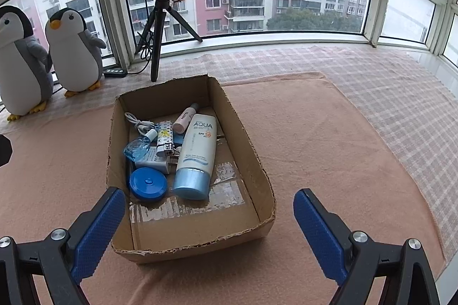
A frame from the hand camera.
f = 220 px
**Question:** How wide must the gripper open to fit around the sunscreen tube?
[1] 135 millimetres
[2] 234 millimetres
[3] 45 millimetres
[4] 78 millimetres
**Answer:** 3

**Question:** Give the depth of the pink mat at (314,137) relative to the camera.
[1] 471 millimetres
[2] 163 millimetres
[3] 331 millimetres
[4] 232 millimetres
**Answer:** 3

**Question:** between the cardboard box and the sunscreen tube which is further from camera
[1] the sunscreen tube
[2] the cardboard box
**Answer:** 1

